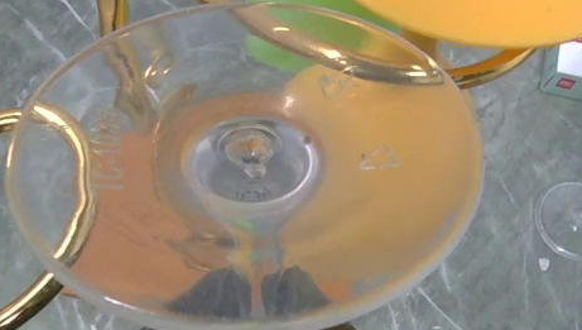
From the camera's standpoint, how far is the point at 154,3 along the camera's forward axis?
527 millimetres

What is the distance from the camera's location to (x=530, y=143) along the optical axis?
0.471 m

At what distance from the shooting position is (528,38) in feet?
0.306

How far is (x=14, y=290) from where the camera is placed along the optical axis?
0.413m

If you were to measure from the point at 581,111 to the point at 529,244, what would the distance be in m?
0.139

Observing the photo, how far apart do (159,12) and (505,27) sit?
473 mm

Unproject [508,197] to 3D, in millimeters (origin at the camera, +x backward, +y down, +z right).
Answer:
(-451, 28, 180)

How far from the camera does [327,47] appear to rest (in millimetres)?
100

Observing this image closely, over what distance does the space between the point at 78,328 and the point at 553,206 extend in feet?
1.279

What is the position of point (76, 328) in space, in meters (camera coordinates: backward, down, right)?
(-0.403, 0.123, -0.162)

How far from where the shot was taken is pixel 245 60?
100 mm

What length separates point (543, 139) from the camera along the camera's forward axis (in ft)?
1.552

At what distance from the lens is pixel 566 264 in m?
0.428

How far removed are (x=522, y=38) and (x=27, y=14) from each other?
53.0 cm

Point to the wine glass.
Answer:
(249, 166)
